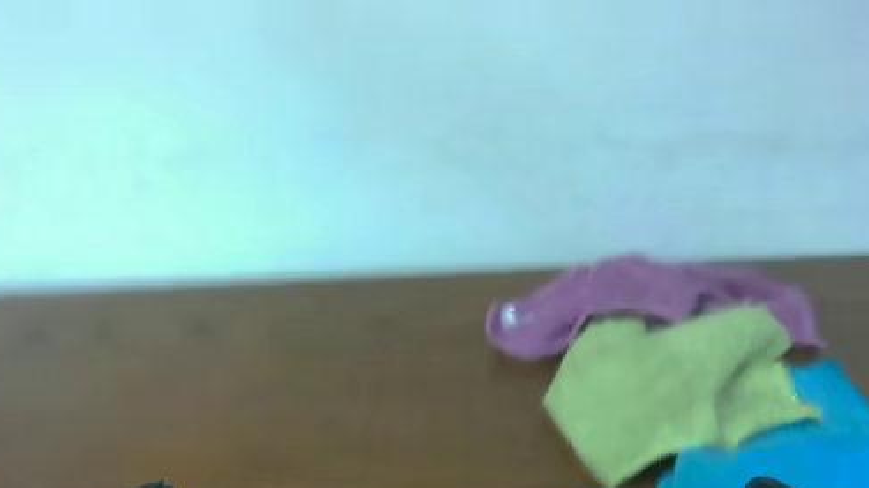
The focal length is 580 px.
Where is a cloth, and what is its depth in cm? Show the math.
Location: (686, 283)
Endpoints: (489, 312), (806, 296)
Size in pixels = √((806 − 489)² + (312 − 296)²) = 317 px
Physical size ≈ 28.3 cm
Depth = focal length × physical size / size in pixels = 580 × 28.3 / 317 = 51.8 cm
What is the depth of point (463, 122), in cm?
60.5
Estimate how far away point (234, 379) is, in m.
0.520
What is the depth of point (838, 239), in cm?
62.6
